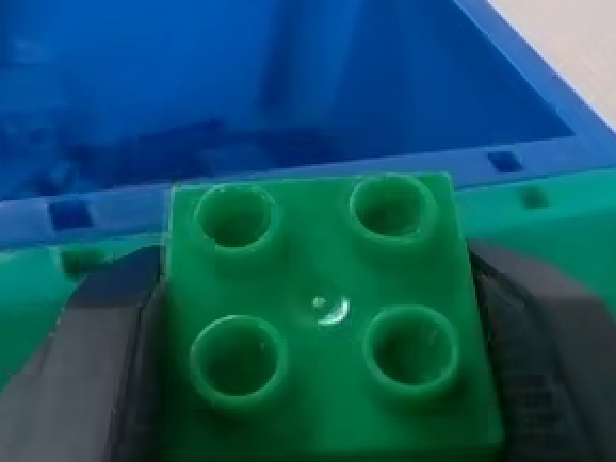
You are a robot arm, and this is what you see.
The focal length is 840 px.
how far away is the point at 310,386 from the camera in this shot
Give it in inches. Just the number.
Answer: 3.2
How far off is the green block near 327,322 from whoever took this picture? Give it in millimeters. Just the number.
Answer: 83
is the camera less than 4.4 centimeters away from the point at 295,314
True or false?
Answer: False
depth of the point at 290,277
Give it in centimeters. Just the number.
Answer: 8.6
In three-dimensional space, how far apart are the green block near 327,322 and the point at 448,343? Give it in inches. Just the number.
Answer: 0.5
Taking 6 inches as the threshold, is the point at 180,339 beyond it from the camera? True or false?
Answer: False
